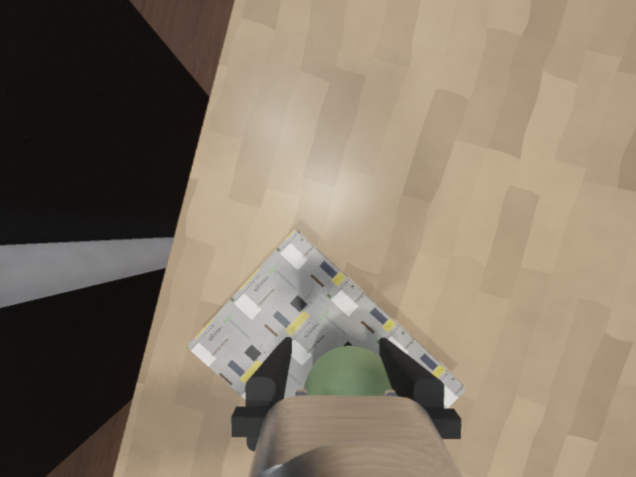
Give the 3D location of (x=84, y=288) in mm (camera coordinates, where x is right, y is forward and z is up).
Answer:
(-525, 509, -113)

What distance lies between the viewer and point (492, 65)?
0.637 feet

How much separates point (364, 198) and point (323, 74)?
0.11m

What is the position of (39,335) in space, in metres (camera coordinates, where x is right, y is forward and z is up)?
(-0.547, 0.443, -0.190)

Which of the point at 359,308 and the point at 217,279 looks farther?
the point at 217,279

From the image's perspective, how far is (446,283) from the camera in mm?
201

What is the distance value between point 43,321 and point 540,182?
80.1 centimetres

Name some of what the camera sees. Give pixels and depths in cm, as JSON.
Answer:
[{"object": "book", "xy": [306, 315], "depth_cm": 18.2}]

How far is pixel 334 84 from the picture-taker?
0.644ft

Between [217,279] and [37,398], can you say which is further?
[37,398]

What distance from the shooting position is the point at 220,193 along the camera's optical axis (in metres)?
0.20

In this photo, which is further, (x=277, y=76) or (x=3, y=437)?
(x=3, y=437)

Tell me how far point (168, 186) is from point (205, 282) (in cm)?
62.0

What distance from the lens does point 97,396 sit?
0.63 m

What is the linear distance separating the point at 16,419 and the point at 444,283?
2.661 feet

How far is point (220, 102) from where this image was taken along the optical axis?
19.8 centimetres

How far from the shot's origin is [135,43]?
470mm

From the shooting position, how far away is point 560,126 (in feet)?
0.64
